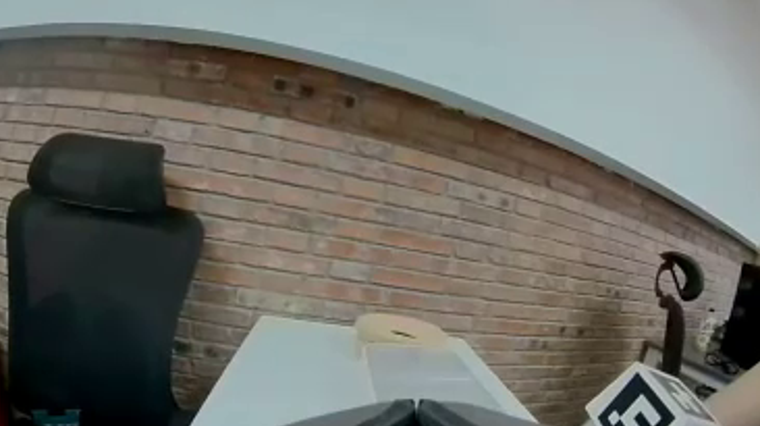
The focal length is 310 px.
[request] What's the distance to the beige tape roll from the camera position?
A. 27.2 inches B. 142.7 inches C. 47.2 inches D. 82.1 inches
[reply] A
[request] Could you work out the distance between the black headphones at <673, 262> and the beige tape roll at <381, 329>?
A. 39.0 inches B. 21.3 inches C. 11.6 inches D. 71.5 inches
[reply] A
